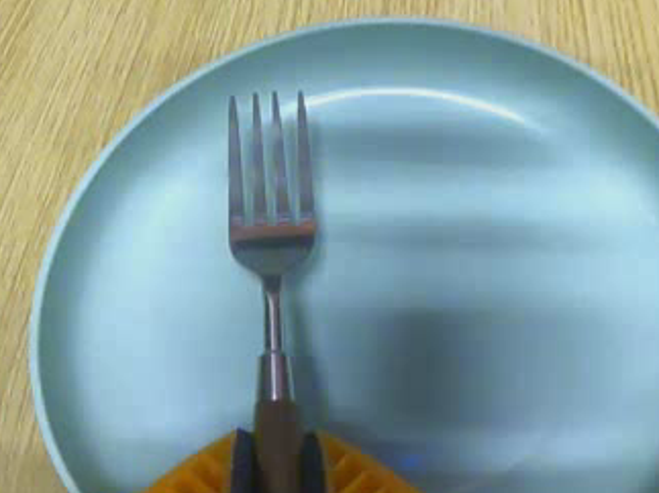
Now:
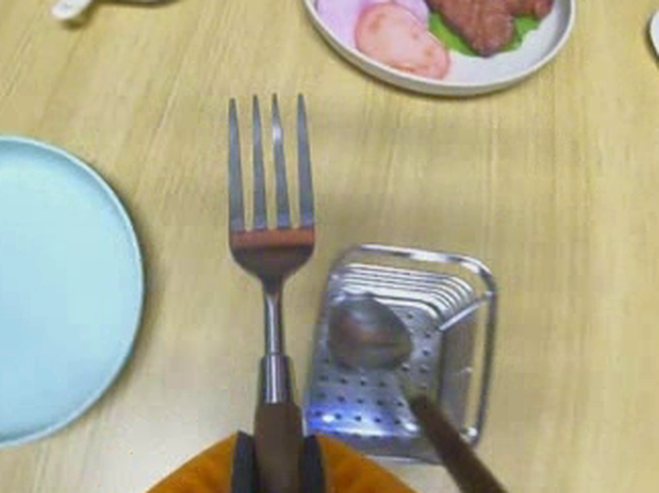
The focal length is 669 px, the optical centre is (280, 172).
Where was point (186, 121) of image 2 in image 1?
[620, 4]
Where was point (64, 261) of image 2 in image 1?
[543, 238]
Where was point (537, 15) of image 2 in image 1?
out of view
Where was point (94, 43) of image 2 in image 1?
out of view
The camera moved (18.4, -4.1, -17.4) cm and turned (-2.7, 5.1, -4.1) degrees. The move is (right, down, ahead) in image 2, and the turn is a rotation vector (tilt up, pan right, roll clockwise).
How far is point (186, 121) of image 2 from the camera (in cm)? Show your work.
Match in image 1: (620, 4)
Lens distortion: too large to triangulate
Estimated depth: about 42.3 cm
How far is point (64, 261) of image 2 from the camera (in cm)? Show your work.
Match in image 1: (543, 238)
Lens distortion: too large to triangulate
Estimated depth: about 36.8 cm
